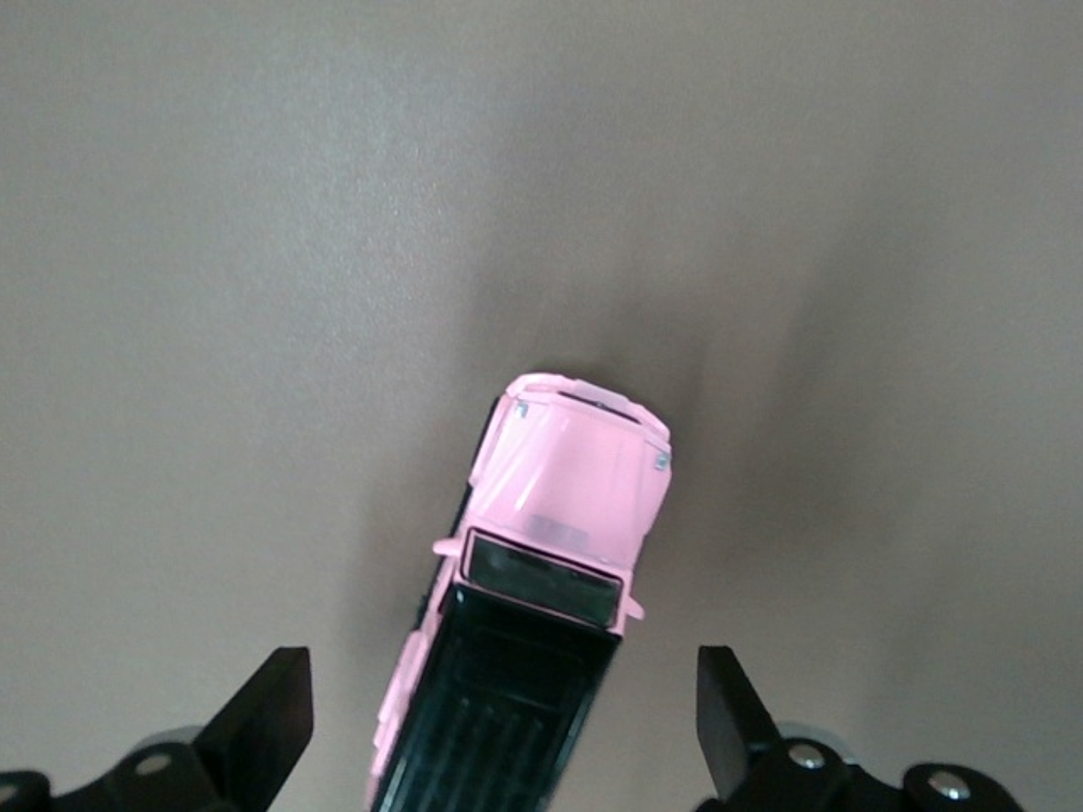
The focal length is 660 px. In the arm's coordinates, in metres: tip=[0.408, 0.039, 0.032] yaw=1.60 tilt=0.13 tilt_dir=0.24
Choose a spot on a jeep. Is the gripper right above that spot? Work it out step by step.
Jeep: at (566, 491)
Spot straight below the gripper: (505, 661)
Error right in the picture ≈ 0.016 m
Error up in the picture ≈ 0.040 m
Picture right, in the arm's axes = (cos(yaw), sin(yaw)) = (cos(1.60), sin(1.60)) = (-0.029, 1.000)
Picture up, in the arm's axes = (-sin(yaw), cos(yaw)) = (-1.000, -0.029)
Move = error right × picture right + error up × picture up = 0.016 × (-0.029, 1.000) + 0.040 × (-1.000, -0.029) = (-0.040, 0.015) m
Goal = tip + move = (0.408, 0.039) + (-0.040, 0.015) = (0.368, 0.054) m
Length of the move = √((-0.040)² + 0.015²) = 0.043 m
Lined up (within 0.02 m)? 0.043 ≥ 0.02, so no
